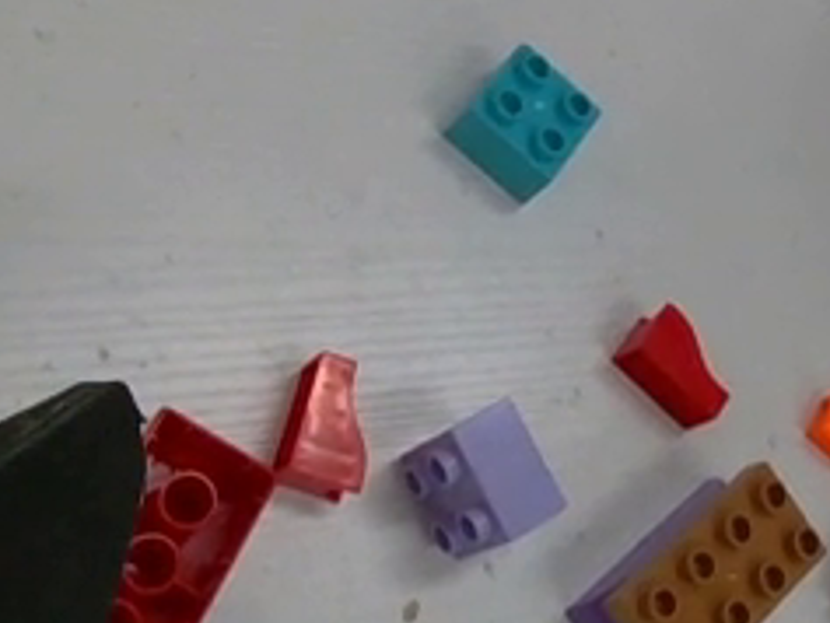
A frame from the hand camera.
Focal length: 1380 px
Which way should the red brick at column 180, row 561 slide to reach the farther side edge of the photo, right or left? Right
A point further along the ray from the lilac brick at column 481, row 477 past the red brick at column 180, row 561 lies on which side of the red brick at column 180, row 561, right or left? Left
If you read the image row by row starting at the top edge, which of the teal square brick at column 520, row 127 or the red brick at column 180, row 561 comes up first? The teal square brick
Suppose the picture is drawn on a screen starting at its bottom row. Which shows up first, the red brick at column 180, row 561 or the teal square brick at column 520, row 127? The red brick
